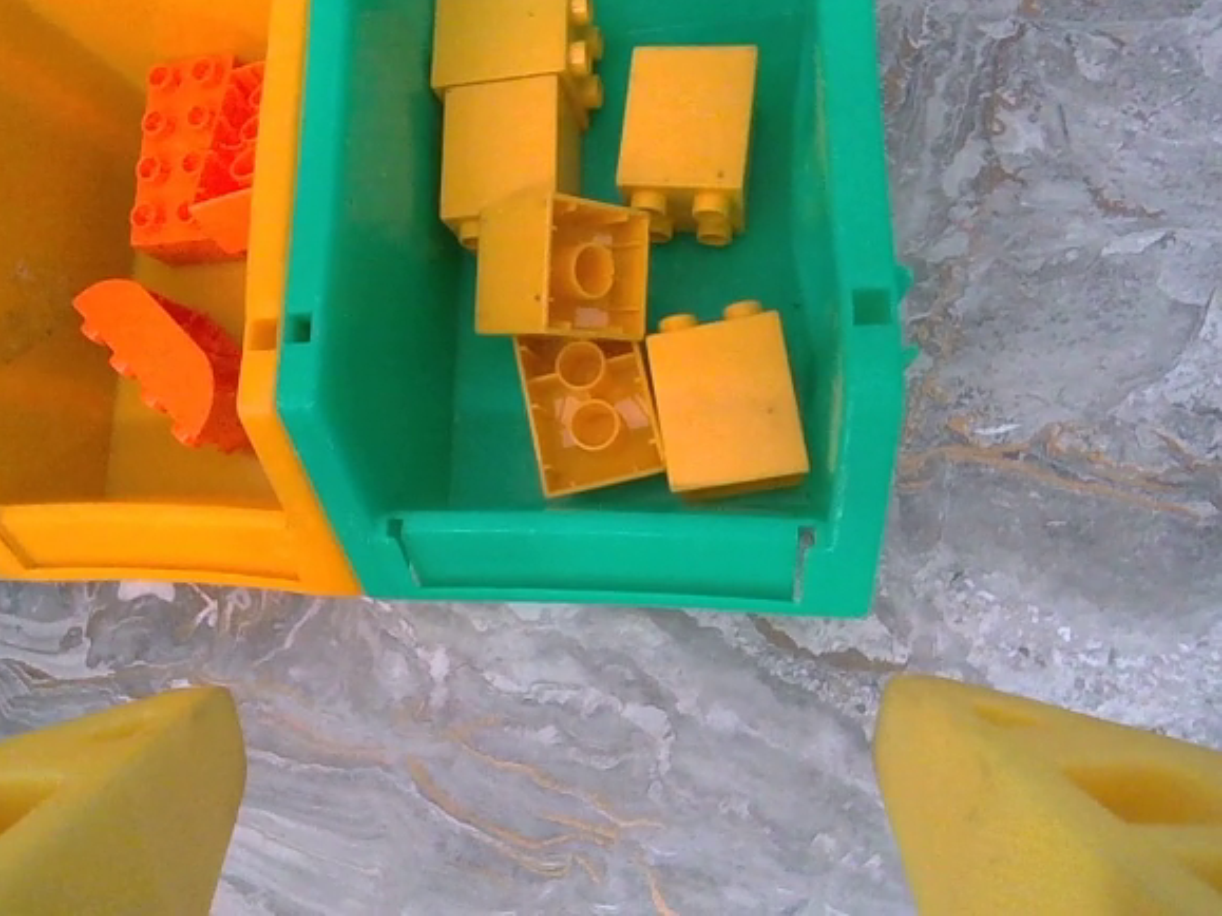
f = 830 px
In reality, the yellow lego at (689, 93) is 1.2 inches wide.
Measured point to point, the yellow lego at (689, 93) and the green bin at (404, 414) are 4.2 inches apart.
In real life, the yellow lego at (689, 93) is about 1.8 inches long.
In camera coordinates, the yellow lego at (689, 93) has a depth of 8.1 inches.
From where the picture was taken, the green bin at (404, 414) is about 8.1 inches away.
